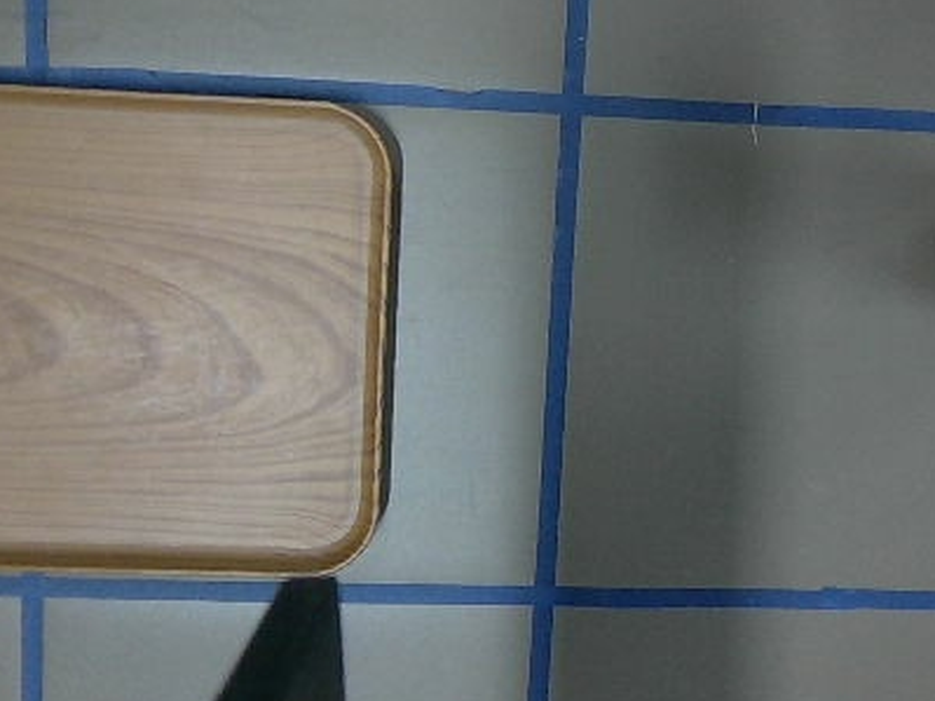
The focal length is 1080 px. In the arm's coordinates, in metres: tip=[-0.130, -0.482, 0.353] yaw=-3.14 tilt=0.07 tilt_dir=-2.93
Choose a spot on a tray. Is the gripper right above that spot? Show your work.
Tray: pixel (108, 305)
Going straight down, the gripper lands at: (553, 263)
Gap right in the image ≈ -0.206 m
Gap up in the image ≈ -0.016 m
Image right, in the arm's axes = (cos(yaw), sin(yaw)) = (cos(-3.14), sin(-3.14)) = (-1.000, -0.002)
Image up, in the arm's axes = (-sin(yaw), cos(yaw)) = (0.002, -1.000)
Move = gap right × image right + gap up × image up = -0.206 × (-1.000, -0.002) + (-0.016) × (0.002, -1.000) = (0.206, 0.016) m
Goal = tip + move = (-0.130, -0.482) + (0.206, 0.016) = (0.076, -0.466) m
Length of the move = √(0.206² + 0.016²) = 0.207 m
Lined up (within 0.02 m)? 0.207 ≥ 0.02, so no
